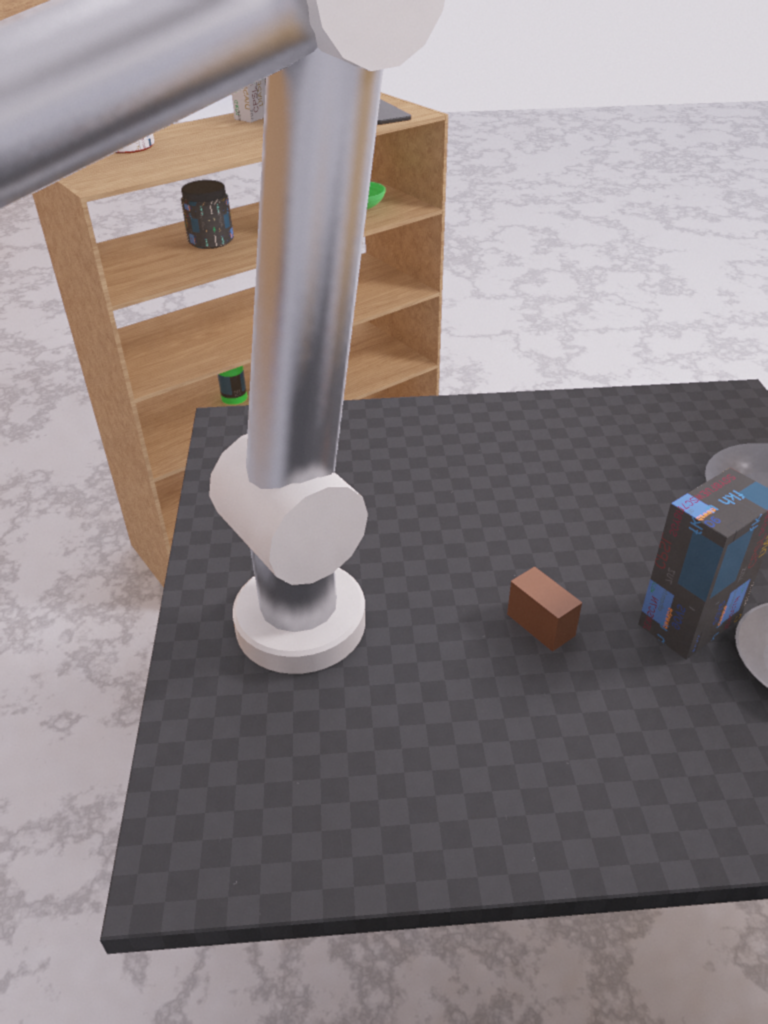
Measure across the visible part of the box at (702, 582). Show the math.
True span ≈ 20.0 cm
Opposite edges: (683, 657), (733, 470)
Span in pixels = sqrt((733 - 683)^2 + (657 - 470)^2) = 194 px
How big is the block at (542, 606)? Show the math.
True span ≈ 8.9 cm
Opposite edges: (511, 581), (575, 634)
Span in pixels = sqrt((575 - 511)^2 + (634 - 581)^2) = 83 px
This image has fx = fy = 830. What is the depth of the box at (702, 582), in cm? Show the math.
Depth = focal length * true span / span in pixels = 830 * 20.0 / 194 = 85.6 cm
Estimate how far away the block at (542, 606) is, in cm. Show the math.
Depth = focal length * true span / span in pixels = 830 * 8.9 / 83 = 89.0 cm
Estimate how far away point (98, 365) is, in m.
1.53
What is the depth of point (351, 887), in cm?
69.1
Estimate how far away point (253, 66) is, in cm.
52.2
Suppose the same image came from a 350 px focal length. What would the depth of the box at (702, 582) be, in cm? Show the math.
Depth = focal length * true span / span in pixels = 350 * 20.0 / 194 = 36.1 cm
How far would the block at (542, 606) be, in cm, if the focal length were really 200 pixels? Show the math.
Depth = focal length * true span / span in pixels = 200 * 8.9 / 83 = 21.4 cm
